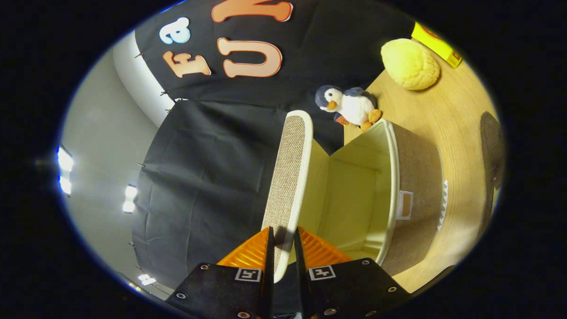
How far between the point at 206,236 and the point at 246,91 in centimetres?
109.6

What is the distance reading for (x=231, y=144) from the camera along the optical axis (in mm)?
959

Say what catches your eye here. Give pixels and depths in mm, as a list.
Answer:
- small penguin toy (349, 105): 432 mm

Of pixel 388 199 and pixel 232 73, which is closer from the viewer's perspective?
pixel 388 199

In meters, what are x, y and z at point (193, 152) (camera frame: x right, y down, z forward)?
(-0.628, -0.059, 0.940)

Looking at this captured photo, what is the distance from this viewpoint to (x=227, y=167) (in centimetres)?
92.2

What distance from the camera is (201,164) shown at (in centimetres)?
92.0

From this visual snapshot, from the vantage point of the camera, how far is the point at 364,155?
0.974 feet

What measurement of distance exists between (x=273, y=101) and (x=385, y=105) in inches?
28.17

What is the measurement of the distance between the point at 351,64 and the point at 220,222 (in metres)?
1.18

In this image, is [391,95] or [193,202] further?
[193,202]

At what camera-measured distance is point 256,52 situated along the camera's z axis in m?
0.52

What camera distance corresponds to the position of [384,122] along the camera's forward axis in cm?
17.8

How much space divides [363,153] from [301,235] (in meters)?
0.25

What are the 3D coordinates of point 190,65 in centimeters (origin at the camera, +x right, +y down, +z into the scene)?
(-53.1, -63.1, 58.7)

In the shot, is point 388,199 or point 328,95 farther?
point 328,95

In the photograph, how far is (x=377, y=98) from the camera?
43.6 cm

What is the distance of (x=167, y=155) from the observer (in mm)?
925
